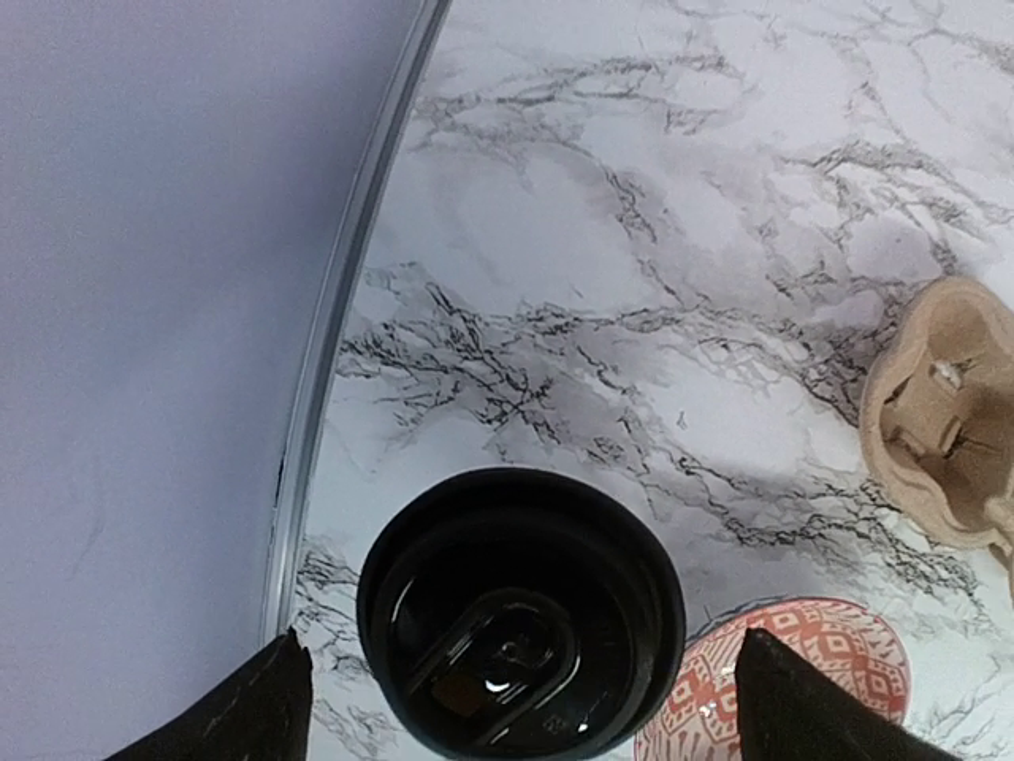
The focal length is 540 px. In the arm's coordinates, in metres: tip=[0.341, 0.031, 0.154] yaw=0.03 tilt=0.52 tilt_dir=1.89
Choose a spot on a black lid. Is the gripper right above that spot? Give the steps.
Black lid: at (523, 603)
Where the gripper would land: (542, 619)
Gap right in the picture ≈ -0.004 m
Gap up in the picture ≈ 0.004 m
Picture right, in the arm's axes = (cos(yaw), sin(yaw)) = (cos(0.03), sin(0.03)) = (1.000, 0.030)
Picture up, in the arm's axes = (-sin(yaw), cos(yaw)) = (-0.030, 1.000)
Move = gap right · picture right + gap up · picture up = -0.004 · (1.000, 0.030) + 0.004 · (-0.030, 1.000) = (-0.004, 0.004) m
Target = tip + move = (0.341, 0.031) + (-0.004, 0.004) = (0.337, 0.035) m
Length of the move = √((-0.004)² + 0.004²) = 0.006 m
Lined up (within 0.02 m)? 0.006 < 0.02, so yes
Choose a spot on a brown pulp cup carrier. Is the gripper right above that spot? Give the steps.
Brown pulp cup carrier: at (938, 395)
Where the gripper would land: (542, 619)
Gap right in the picture ≈ 0.185 m
Gap up in the picture ≈ 0.053 m
Picture right, in the arm's axes = (cos(yaw), sin(yaw)) = (cos(0.03), sin(0.03)) = (1.000, 0.030)
Picture up, in the arm's axes = (-sin(yaw), cos(yaw)) = (-0.030, 1.000)
Move = gap right · picture right + gap up · picture up = 0.185 · (1.000, 0.030) + 0.053 · (-0.030, 1.000) = (0.183, 0.059) m
Target = tip + move = (0.341, 0.031) + (0.183, 0.059) = (0.524, 0.090) m
Length of the move = √(0.183² + 0.059²) = 0.192 m
Lined up (within 0.02 m)? 0.192 ≥ 0.02, so no
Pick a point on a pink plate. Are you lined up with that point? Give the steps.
Pink plate: at (846, 641)
Where the gripper would land: (542, 619)
Gap right in the picture ≈ 0.114 m
Gap up in the picture ≈ -0.044 m
Picture right, in the arm's axes = (cos(yaw), sin(yaw)) = (cos(0.03), sin(0.03)) = (1.000, 0.030)
Picture up, in the arm's axes = (-sin(yaw), cos(yaw)) = (-0.030, 1.000)
Move = gap right · picture right + gap up · picture up = 0.114 · (1.000, 0.030) + (-0.044) · (-0.030, 1.000) = (0.115, -0.041) m
Target = tip + move = (0.341, 0.031) + (0.115, -0.041) = (0.456, -0.010) m
Length of the move = √(0.115² + (-0.041)²) = 0.122 m
Lined up (within 0.02 m)? 0.122 ≥ 0.02, so no
